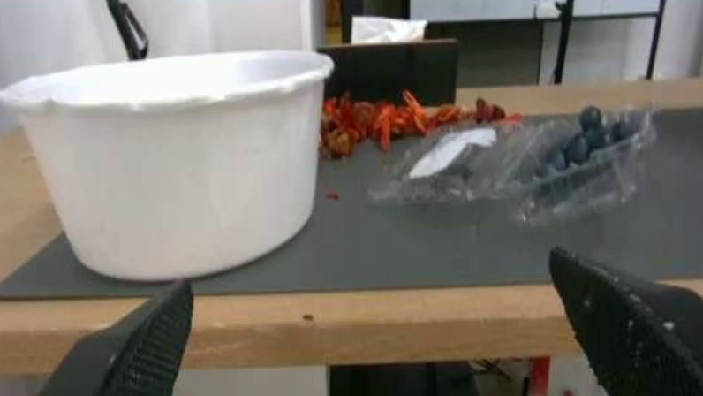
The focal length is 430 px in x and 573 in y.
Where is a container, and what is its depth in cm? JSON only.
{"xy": [178, 162], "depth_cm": 24.4}
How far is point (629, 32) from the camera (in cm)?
264.1
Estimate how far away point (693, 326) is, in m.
0.083
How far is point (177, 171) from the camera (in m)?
0.246
